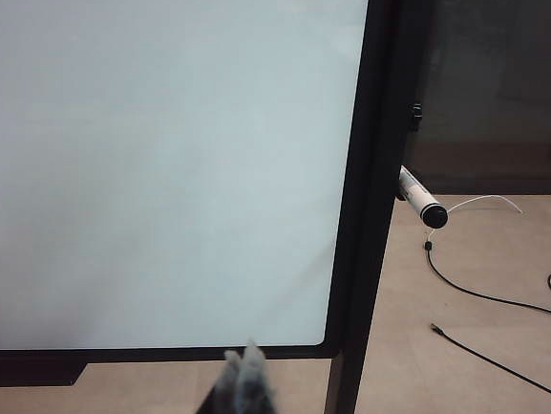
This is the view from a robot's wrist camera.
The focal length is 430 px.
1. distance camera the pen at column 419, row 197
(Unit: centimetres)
Somewhere near 28.3 centimetres.
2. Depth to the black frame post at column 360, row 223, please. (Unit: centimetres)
Around 33.0 centimetres.
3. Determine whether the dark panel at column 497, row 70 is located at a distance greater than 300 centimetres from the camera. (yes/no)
No
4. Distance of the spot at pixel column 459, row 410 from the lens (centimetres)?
Looks like 110.9 centimetres.
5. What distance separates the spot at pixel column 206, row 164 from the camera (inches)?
I'd say 12.2 inches.
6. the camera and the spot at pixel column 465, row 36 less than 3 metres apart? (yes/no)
Yes
